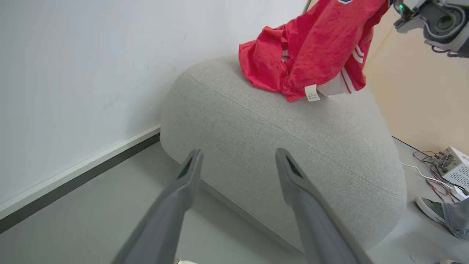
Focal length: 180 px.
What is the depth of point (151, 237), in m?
0.058
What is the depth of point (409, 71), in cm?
117.0
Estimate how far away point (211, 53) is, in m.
0.649
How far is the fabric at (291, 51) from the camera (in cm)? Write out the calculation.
True span ≈ 24.3 cm
Edges: (239, 59), (370, 41)
Span in pixels = sqrt((370 - 239)^2 + (59 - 41)^2) = 132 px
Depth = focal length * true span / span in pixels = 180 * 24.3 / 132 = 33.1 cm
